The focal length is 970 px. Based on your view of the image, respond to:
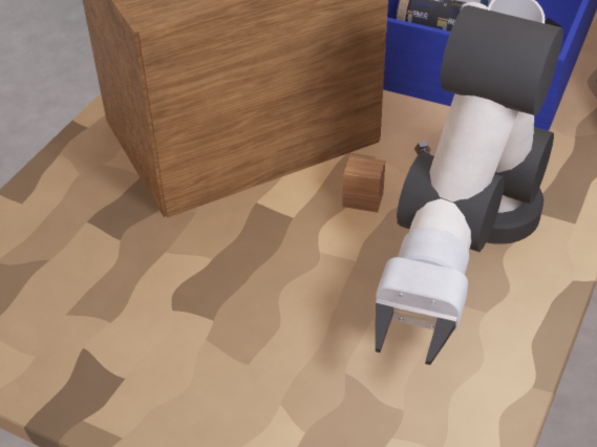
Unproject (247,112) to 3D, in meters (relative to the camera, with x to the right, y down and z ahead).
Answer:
(-0.064, -0.137, 1.194)

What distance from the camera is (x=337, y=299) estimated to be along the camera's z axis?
114.4cm

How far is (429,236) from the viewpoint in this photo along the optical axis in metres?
1.033

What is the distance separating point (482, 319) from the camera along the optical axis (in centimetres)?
112.0

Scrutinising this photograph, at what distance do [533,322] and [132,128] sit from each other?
549 mm

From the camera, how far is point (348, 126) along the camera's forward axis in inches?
51.01

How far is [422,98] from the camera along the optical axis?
1.409 m

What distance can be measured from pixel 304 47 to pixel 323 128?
0.139m

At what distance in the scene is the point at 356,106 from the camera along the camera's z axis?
1.278m

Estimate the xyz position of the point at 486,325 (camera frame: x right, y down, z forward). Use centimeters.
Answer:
(21.6, 11.7, 111.3)

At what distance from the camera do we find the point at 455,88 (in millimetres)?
974

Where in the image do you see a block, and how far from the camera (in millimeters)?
[363,184], 1217 millimeters

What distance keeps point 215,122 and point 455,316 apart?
1.268 ft

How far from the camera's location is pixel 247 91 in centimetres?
117.2

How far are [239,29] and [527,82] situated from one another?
34.9 cm
